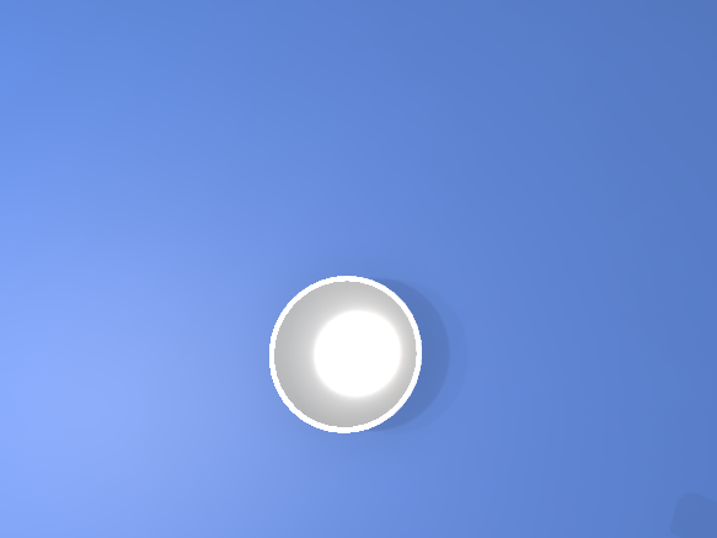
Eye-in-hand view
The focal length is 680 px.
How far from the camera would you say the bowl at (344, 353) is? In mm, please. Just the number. 418
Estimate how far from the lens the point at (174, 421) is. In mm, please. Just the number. 434
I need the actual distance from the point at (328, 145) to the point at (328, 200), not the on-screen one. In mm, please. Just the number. 37
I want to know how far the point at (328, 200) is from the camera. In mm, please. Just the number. 443
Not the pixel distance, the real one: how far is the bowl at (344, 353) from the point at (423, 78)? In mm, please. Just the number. 186
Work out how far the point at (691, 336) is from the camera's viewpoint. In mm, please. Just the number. 386
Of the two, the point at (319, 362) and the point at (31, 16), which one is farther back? point at (31, 16)
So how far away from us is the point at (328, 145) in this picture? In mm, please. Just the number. 450
